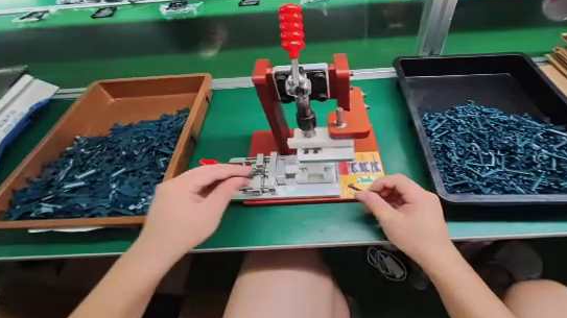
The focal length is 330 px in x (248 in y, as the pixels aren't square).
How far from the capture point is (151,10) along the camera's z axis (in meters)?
1.084

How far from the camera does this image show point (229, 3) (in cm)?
99.6

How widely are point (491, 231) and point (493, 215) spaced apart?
0.037 m

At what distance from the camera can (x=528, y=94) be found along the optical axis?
0.562m

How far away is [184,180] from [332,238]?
0.222 meters

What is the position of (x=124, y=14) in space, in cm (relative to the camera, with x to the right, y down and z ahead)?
(-57.0, -68.1, 107.7)

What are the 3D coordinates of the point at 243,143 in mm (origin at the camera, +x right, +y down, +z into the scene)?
(-68, -39, 594)

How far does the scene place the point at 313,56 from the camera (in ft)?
3.683

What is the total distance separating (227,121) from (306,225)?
0.295 m

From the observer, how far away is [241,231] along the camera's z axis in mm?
482

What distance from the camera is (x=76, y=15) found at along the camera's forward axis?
1.099 metres

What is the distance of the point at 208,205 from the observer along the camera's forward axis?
372mm

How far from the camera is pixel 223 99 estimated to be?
2.213 feet

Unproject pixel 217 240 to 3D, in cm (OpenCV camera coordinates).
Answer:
(-8.3, 13.2, 48.1)

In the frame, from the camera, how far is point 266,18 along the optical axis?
1.040m
